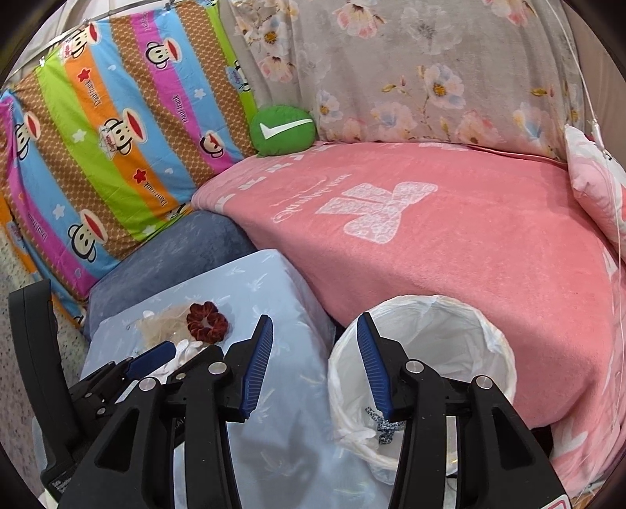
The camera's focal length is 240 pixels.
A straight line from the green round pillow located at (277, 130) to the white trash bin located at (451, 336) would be 119.7 centimetres long.
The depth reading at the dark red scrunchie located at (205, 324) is 39.0 centimetres.
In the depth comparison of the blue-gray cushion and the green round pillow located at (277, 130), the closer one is the blue-gray cushion.
